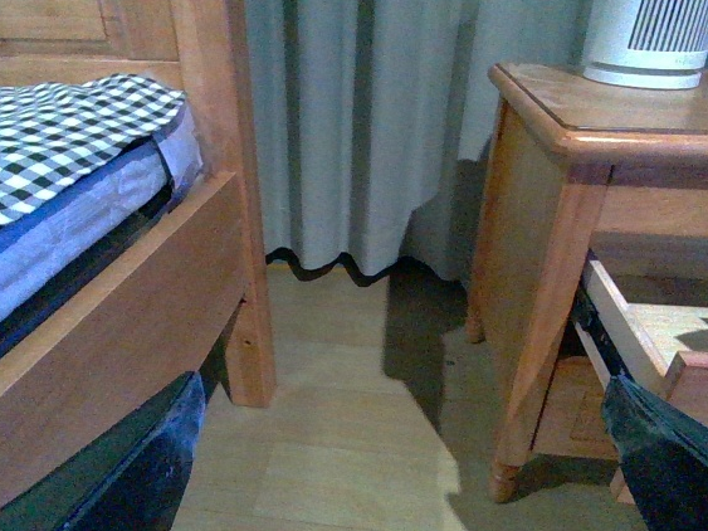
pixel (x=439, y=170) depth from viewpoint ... 39.9 in.
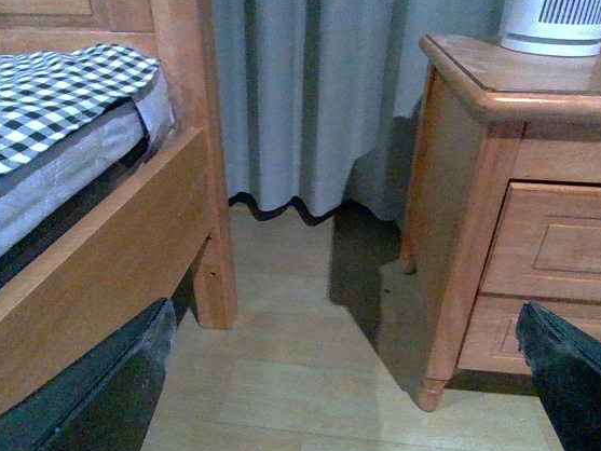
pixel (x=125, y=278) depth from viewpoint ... 15.5 in.
